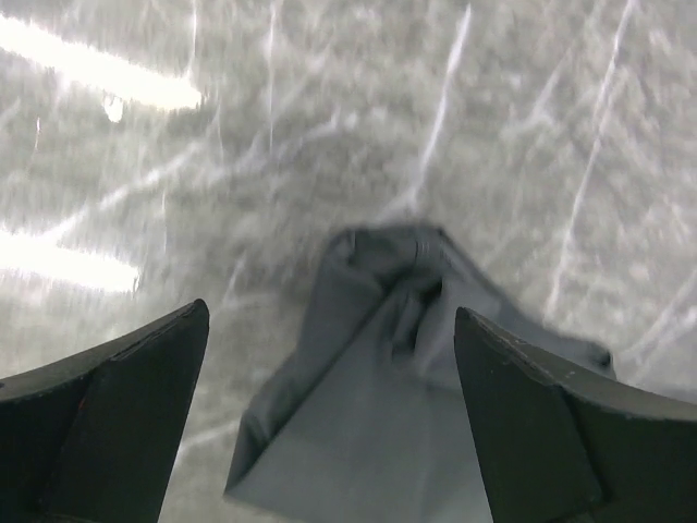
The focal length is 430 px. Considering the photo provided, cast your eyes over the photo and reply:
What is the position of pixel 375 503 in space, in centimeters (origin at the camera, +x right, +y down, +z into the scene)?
(1.6, 13.6, 24.0)

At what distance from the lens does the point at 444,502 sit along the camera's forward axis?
0.816ft

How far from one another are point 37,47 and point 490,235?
0.233m

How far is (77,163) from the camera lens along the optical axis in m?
0.180

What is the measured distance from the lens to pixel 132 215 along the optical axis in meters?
0.192

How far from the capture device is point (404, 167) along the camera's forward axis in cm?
22.3

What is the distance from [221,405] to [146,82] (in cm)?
16.4

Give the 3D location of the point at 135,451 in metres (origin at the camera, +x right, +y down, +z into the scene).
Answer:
(-0.050, 0.044, 0.100)

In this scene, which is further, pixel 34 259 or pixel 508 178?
pixel 508 178

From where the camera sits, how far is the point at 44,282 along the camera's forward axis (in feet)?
0.622

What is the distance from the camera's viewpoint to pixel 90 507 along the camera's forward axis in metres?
0.084

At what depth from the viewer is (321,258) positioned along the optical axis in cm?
22.5

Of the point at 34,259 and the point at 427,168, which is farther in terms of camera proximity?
the point at 427,168

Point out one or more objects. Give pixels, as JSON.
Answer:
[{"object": "dark grey t-shirt", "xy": [370, 414]}]

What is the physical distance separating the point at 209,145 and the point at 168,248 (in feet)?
0.172

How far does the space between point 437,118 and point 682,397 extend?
327 mm

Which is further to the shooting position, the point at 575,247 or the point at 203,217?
the point at 575,247

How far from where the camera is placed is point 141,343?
104 millimetres
